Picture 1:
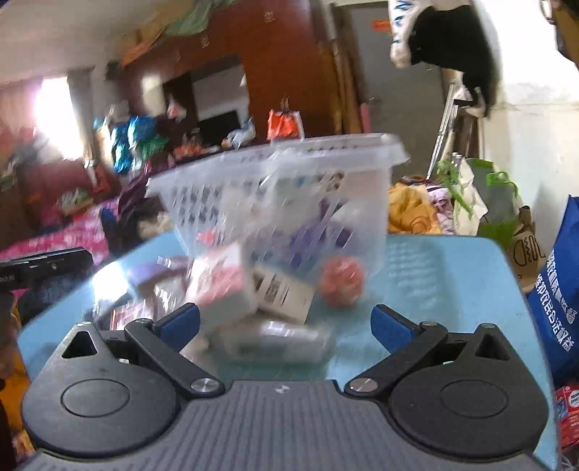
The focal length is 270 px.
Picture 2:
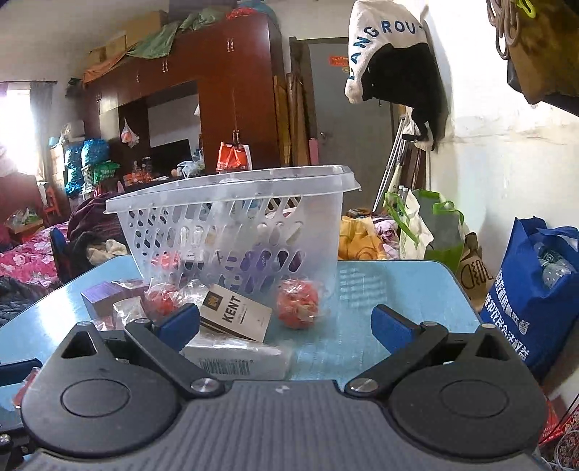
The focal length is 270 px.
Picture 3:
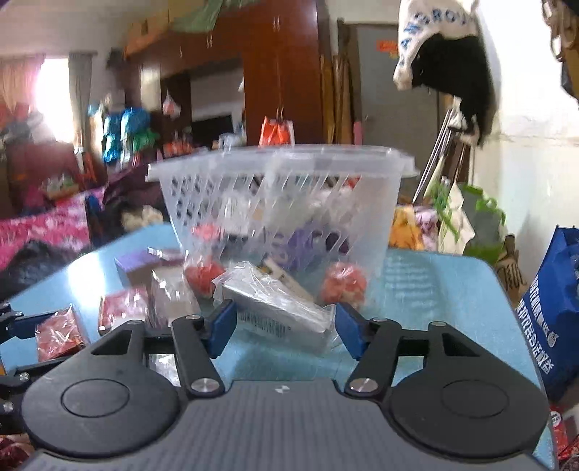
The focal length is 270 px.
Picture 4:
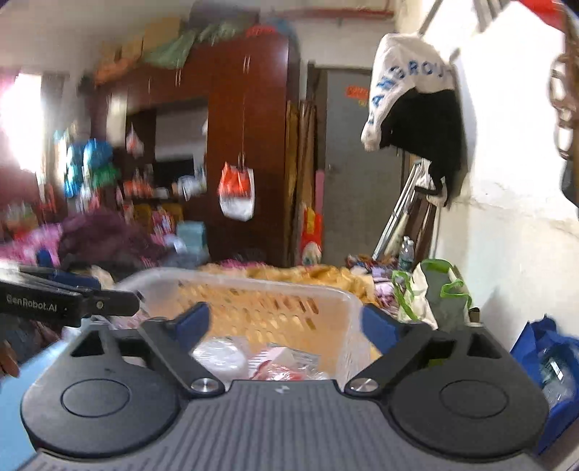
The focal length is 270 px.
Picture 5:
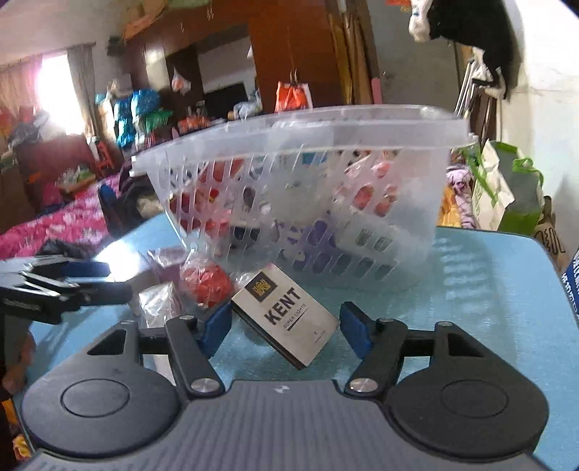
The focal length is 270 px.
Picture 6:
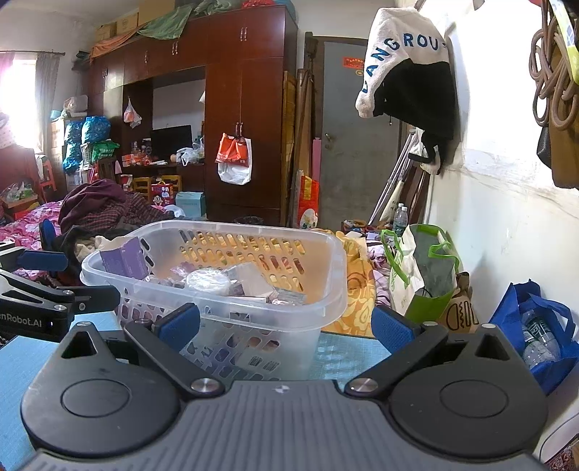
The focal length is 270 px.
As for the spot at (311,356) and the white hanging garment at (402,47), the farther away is the white hanging garment at (402,47).
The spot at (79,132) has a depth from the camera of 93.5 inches.
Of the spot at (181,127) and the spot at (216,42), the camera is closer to the spot at (216,42).
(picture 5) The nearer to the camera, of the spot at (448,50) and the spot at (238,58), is the spot at (448,50).
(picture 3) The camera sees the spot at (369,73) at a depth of 85.6 inches.
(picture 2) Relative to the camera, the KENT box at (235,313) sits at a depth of 8.4 inches.
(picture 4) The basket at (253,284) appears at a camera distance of 13.2 inches.
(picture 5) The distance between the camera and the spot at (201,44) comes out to 93.1 inches.
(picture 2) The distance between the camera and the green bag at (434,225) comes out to 26.2 inches.
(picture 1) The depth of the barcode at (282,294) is 8.4 inches.
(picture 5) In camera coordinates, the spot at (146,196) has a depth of 38.6 inches.
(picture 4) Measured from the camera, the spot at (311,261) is 103.1 inches away.
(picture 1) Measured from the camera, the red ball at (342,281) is 8.6 inches away.
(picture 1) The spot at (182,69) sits 97.4 inches from the camera.
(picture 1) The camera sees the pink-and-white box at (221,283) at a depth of 7.0 inches.
